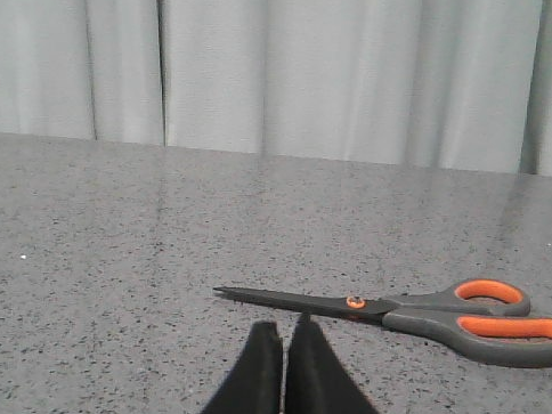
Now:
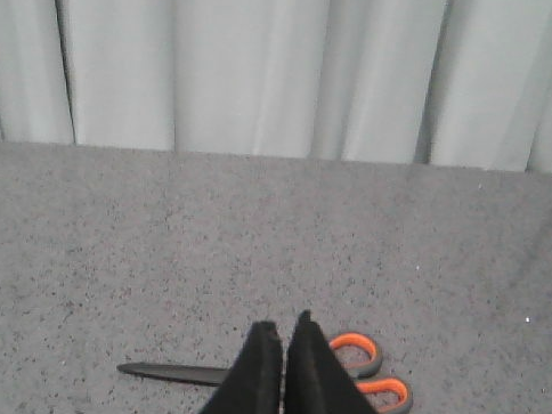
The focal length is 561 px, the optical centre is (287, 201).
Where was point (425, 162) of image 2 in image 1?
[533, 172]
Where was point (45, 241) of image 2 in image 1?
[134, 201]
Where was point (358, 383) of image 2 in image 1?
[506, 319]
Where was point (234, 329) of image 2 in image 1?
[342, 274]
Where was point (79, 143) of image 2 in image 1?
[169, 144]
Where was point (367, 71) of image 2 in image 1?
[466, 64]
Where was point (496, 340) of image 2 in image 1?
out of view
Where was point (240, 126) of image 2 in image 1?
[330, 130]
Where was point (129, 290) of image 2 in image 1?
[222, 239]
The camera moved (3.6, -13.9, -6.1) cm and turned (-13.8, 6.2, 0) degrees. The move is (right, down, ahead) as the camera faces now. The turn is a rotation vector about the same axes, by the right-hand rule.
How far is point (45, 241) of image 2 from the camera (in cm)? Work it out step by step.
Match in image 1: (134, 201)
Lens distortion: small
Without the rotation = (134, 201) rotated by (13.8, -6.2, 0) degrees = (60, 60)
Shift in y = 60 − 241 = -181 px
Pixels from centre = 60 − 201 = -141 px
Depth = (focal length × move down − pixels from centre × move ahead) ÷ shift = (561 × (-13.9) − (-141) × (-6.1)) ÷ (-181) = (-7797.9 − 860.1) ÷ (-181) = -8658 ÷ (-181) = 47.8 cm
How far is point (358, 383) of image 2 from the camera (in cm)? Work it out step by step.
Match in image 1: (506, 319)
Lens distortion: small
Without the rotation = (506, 319) rotated by (13.8, -6.2, 0) degrees = (435, 180)
Shift in y = 180 − 383 = -203 px
Pixels from centre = 180 − 201 = -21 px
Depth = (focal length × move down − pixels from centre × move ahead) ÷ shift = (561 × (-13.9) − (-21) × (-6.1)) ÷ (-203) = (-7797.9 − 128.1) ÷ (-203) = -7926 ÷ (-203) = 39.0 cm
